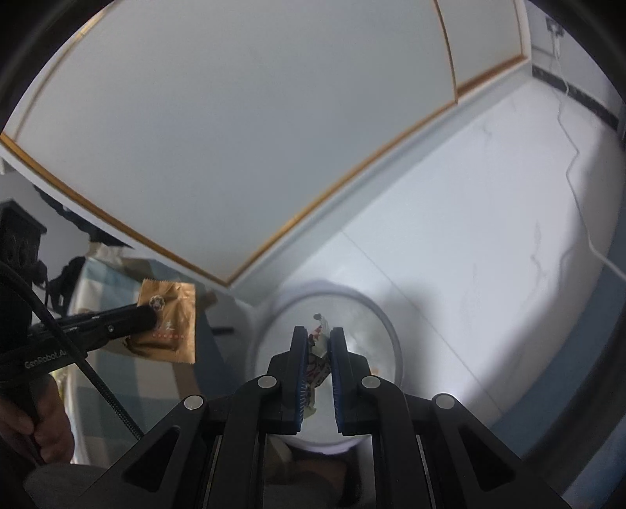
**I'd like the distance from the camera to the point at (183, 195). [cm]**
32.3 centimeters

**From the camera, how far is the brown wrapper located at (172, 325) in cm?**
14.5 centimeters

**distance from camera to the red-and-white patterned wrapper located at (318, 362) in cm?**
12.6 centimeters

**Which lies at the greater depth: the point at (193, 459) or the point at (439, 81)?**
The point at (439, 81)

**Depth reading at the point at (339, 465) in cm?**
32.9 centimeters

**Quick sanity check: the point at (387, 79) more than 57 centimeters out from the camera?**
No

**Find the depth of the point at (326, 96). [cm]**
32.3 centimeters

